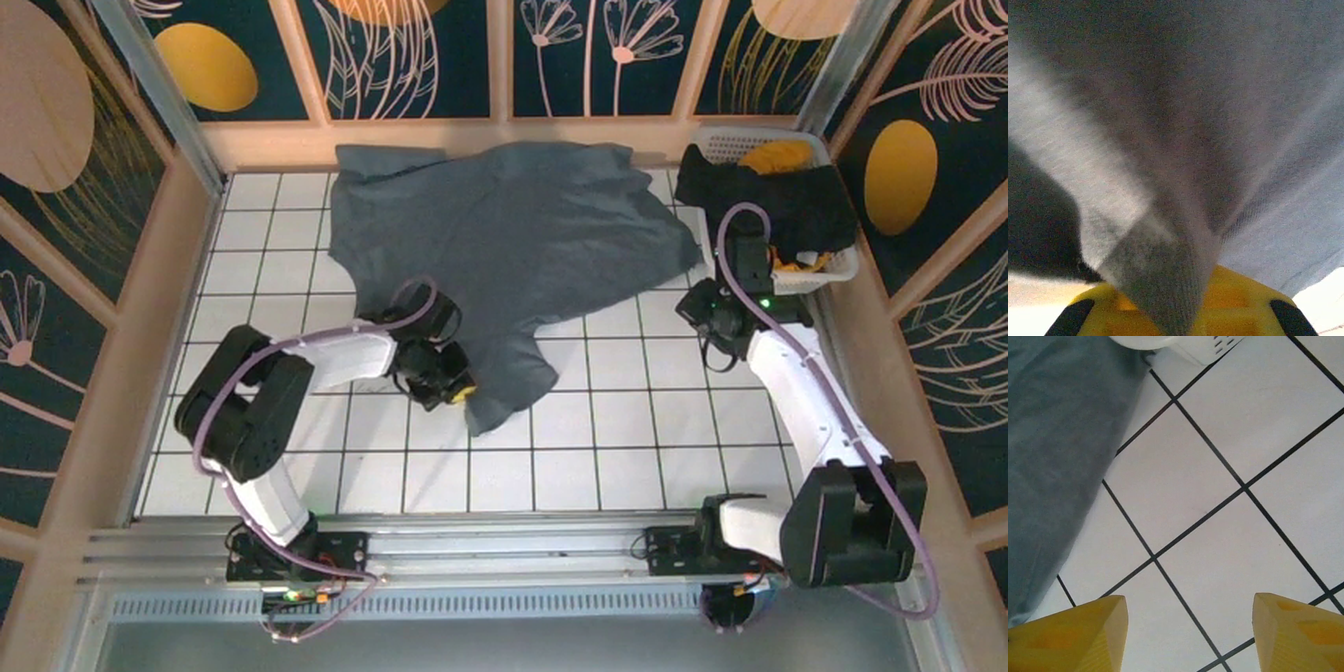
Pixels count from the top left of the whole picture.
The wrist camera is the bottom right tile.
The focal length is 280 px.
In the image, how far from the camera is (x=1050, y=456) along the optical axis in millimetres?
289

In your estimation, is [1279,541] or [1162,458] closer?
[1279,541]

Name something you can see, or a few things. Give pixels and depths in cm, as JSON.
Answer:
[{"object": "basket", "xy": [1197, 346], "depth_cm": 19.2}]

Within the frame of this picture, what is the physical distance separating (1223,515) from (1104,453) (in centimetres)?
12.8

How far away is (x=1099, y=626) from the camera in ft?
0.229

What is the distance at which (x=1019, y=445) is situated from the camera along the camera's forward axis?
11.96 inches

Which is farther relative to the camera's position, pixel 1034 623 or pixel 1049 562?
pixel 1049 562

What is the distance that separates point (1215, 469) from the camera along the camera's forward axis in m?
0.229

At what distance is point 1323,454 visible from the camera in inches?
7.93

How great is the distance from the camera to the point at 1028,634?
2.62 inches

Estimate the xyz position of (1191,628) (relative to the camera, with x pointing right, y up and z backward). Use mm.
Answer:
(13, -105, -230)

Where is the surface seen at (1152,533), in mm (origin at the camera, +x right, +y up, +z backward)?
(-21, -26, -247)

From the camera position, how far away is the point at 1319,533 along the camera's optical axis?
0.200 m

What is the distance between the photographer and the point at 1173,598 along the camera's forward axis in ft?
0.778

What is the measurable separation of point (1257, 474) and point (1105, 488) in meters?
0.141

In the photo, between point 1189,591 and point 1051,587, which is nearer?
point 1189,591

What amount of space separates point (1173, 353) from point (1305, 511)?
0.578ft

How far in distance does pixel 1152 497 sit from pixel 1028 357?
21.1cm
